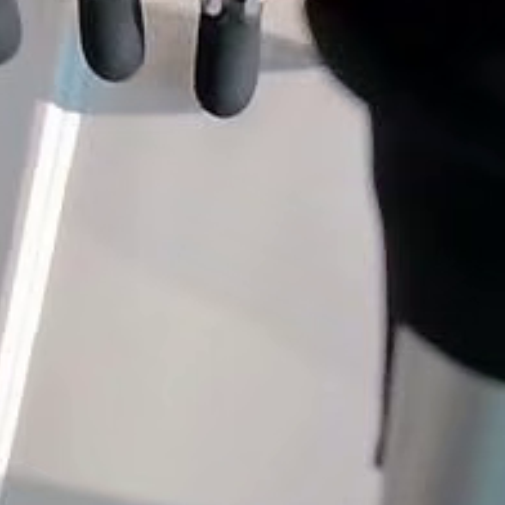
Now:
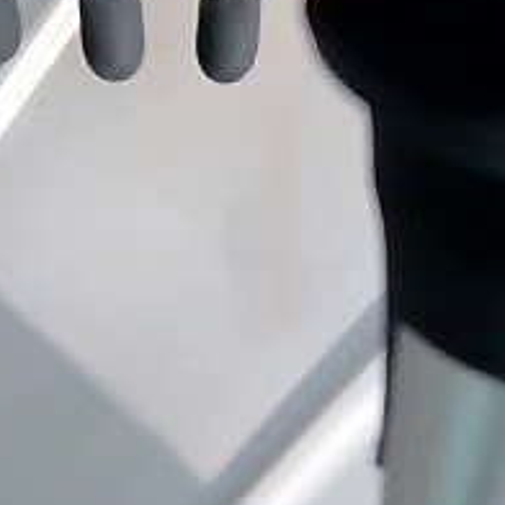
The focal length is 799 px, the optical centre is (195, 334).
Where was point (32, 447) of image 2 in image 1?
[307, 358]
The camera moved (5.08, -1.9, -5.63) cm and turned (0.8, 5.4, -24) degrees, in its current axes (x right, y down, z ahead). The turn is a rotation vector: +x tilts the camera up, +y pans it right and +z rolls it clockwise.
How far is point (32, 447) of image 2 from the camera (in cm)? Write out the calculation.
In image 1: (307, 358)
Lens distortion: small
With the camera's turn undone = (307, 358) rotated by (-0.8, -5.4, 24) degrees = (212, 396)
Disparity in x = 212 - 32 = 180 px
Pixels from centre = 212 - 195 = 17 px
Depth = (focal length × move right - pixels from centre × move ahead) / disparity = (799 × 5.08 - 17 × (-5.63)) / 180 = (4058.92 - (-95.71)) / 180 = 4154.63 / 180 = 23.1 cm
